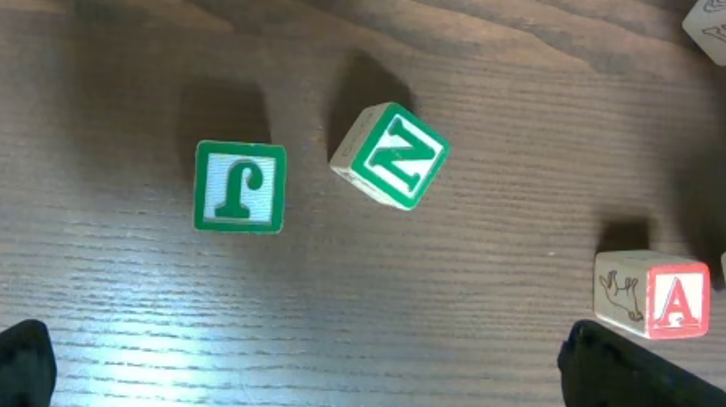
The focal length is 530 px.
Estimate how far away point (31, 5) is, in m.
0.192
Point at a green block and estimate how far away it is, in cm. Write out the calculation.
Position in the image: (241, 170)
Edges: (196, 185), (284, 189)
Size in pixels = sqrt((284 - 196)**2 + (189 - 185)**2) = 88 px
Actual size ~ 2.9 cm
Distance = focal length * actual size / size in pixels = 530 * 2.9 / 88 = 17.5 cm
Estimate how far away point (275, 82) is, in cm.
21.0
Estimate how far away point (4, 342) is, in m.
0.082
